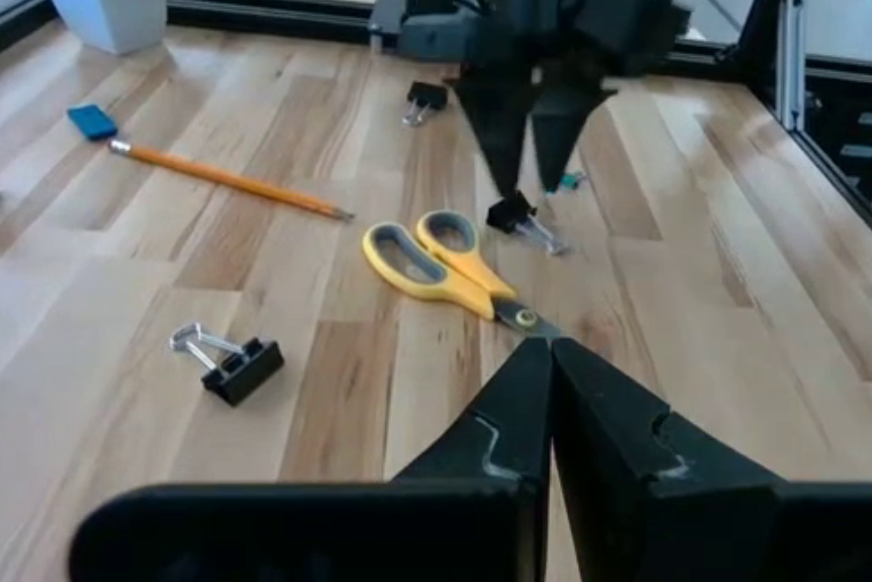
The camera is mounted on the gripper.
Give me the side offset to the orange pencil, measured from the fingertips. left 25.9 centimeters
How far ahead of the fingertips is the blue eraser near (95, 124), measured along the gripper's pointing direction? 32.6 centimeters
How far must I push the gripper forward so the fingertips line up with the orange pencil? 30.2 centimeters
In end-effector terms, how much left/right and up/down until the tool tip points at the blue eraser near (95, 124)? left 30.7 centimeters, then up 1.0 centimeters
